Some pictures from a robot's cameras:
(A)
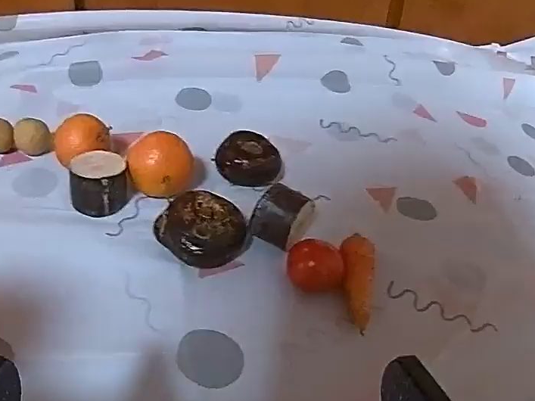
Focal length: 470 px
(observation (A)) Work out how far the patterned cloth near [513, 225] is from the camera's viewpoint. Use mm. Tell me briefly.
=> Approximately 290 millimeters.
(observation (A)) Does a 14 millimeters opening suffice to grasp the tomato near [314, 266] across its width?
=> no
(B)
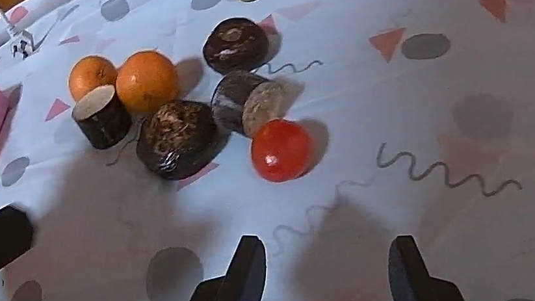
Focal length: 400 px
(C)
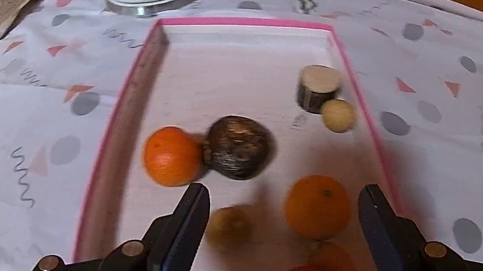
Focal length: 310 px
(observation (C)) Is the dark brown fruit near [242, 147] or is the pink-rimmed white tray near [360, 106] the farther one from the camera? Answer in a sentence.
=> My answer is the pink-rimmed white tray.
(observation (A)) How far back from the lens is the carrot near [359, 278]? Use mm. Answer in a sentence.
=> The camera is 230 millimeters from the carrot near [359, 278].
